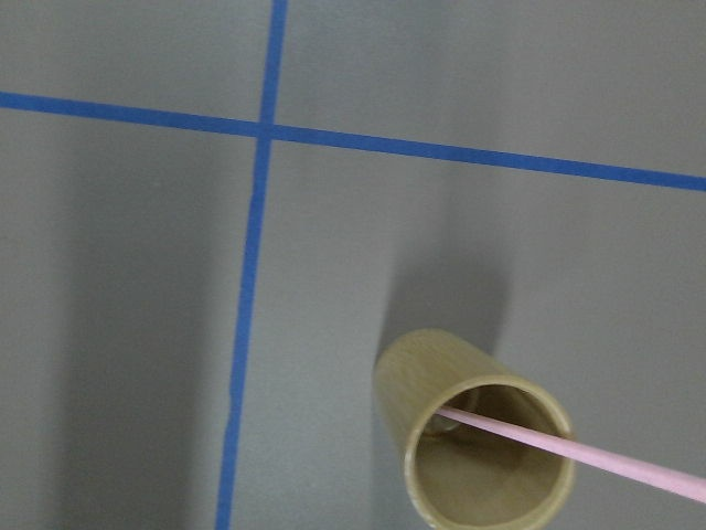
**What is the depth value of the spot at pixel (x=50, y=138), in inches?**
About 13.2 inches.

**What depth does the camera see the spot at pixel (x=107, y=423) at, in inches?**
About 13.7 inches.

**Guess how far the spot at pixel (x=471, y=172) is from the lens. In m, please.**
About 0.360 meters.

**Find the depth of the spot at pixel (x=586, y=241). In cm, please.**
About 36.9 centimeters.

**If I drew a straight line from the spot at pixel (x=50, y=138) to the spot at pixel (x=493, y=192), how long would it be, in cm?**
About 30.2 centimeters.

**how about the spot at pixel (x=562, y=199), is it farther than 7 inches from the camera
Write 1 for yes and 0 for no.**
1

